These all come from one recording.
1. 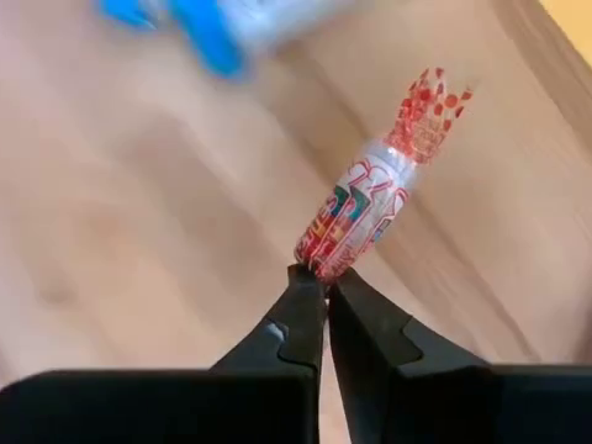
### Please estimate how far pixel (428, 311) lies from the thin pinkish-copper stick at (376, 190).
3.1 inches.

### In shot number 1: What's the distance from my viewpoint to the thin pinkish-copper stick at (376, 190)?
3.9 inches.

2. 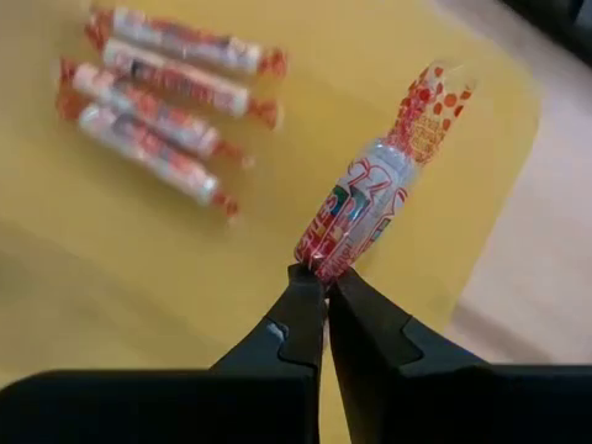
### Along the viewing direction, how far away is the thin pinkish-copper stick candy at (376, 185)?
3.9 inches.

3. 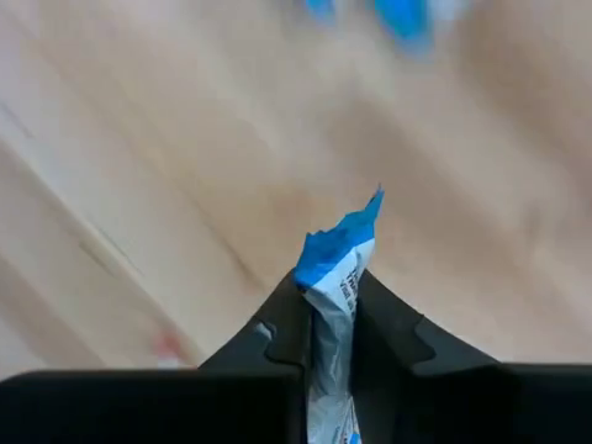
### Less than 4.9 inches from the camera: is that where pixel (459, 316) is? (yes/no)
No.

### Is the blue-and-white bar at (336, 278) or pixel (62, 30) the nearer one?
The blue-and-white bar at (336, 278).

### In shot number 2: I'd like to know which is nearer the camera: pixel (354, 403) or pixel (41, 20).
Pixel (354, 403).

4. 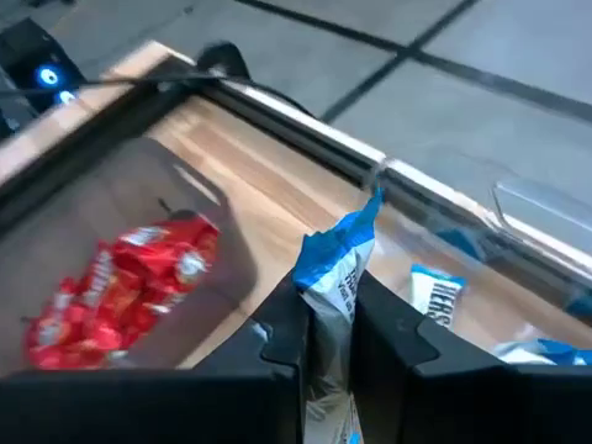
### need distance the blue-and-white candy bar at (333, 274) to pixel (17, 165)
22.0 inches.

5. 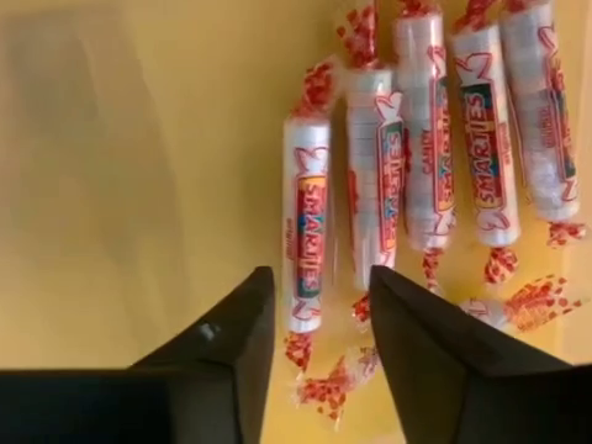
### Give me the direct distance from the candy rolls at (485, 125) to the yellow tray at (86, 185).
4.3 inches.

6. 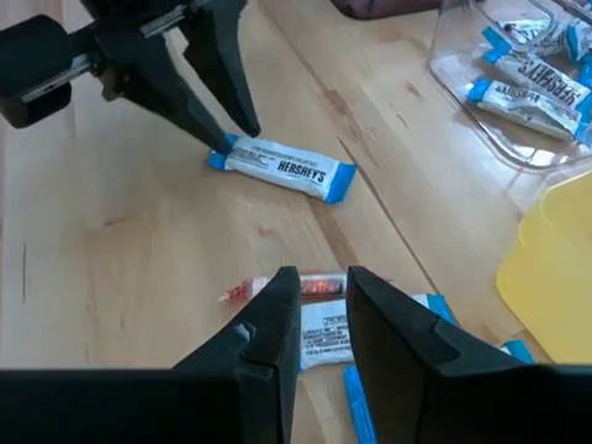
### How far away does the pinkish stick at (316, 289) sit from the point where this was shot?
8.3 inches.

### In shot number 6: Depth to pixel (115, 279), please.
8.6 inches.

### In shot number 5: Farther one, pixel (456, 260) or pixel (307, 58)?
Pixel (456, 260).

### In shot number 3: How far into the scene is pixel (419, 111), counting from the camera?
6.2 inches.

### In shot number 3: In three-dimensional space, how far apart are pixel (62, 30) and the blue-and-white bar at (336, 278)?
6.9 inches.

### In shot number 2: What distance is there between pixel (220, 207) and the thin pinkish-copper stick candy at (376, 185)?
3.8 inches.

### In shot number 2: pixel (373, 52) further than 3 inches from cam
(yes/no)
Yes.

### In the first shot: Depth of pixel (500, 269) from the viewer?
5.9 inches.

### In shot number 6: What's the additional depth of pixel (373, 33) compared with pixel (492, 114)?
2.4 inches.

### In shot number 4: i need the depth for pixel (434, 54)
68.9 inches.

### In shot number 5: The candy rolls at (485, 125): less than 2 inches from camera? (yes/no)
No.

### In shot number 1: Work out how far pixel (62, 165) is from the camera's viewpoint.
6.4 inches.

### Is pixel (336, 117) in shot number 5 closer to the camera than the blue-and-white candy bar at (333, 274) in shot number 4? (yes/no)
No.

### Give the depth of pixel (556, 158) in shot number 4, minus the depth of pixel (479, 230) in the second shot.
42.7 inches.

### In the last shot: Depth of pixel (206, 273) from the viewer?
8.8 inches.

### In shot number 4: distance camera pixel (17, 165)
19.8 inches.

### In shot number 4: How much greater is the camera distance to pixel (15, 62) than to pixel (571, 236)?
62.2 inches.

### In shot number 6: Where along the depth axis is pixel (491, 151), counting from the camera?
11.6 inches.

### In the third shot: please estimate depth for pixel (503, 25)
5.9 inches.

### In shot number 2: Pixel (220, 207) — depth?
7.1 inches.

